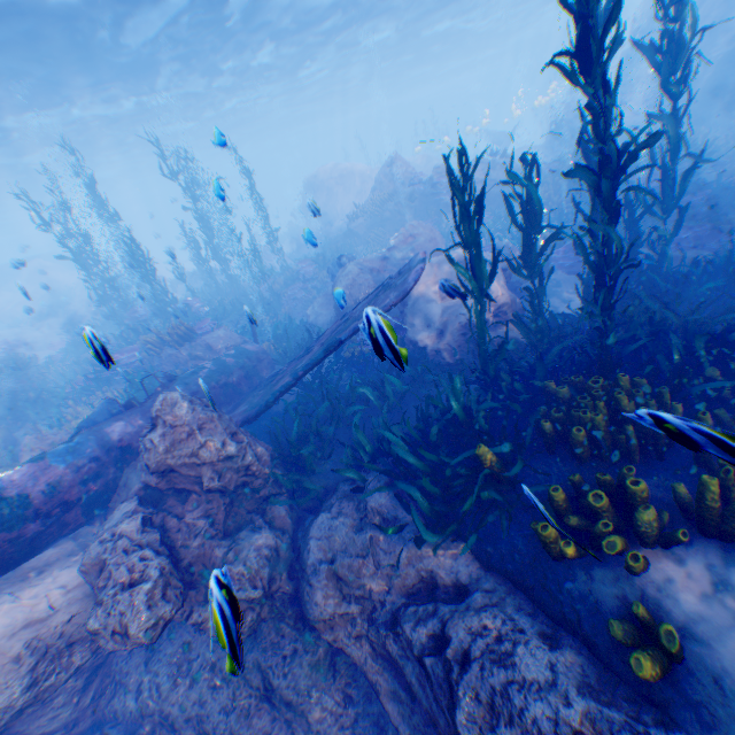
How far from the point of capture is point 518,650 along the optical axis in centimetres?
341

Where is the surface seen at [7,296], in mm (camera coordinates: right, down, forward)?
(-31687, -6216, 32344)

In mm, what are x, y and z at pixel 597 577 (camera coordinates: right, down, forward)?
(2165, 1970, 3455)

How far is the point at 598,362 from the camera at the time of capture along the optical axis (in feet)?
16.8

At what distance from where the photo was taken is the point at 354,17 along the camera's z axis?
2323 cm

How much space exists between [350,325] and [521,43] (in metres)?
62.3

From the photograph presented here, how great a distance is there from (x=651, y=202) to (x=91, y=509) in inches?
458

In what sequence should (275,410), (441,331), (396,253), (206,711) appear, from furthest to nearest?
(396,253) → (275,410) → (441,331) → (206,711)

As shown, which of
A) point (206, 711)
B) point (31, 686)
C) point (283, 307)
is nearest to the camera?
point (31, 686)

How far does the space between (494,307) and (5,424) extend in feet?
56.2

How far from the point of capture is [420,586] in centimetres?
460

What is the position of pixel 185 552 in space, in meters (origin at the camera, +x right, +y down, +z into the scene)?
(-2.63, 2.68, 5.32)

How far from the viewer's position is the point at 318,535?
17.6ft

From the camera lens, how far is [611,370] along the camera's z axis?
4.96 meters

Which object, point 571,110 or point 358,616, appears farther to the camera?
point 571,110

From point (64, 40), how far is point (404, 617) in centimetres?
2441

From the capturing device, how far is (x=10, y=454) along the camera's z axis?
34.2 feet

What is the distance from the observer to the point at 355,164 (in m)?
28.3

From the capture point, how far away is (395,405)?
743 cm

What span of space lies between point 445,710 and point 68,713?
19.9 ft

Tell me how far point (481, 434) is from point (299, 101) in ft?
152

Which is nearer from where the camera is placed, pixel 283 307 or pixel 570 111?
pixel 283 307

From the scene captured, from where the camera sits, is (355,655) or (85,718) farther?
(85,718)
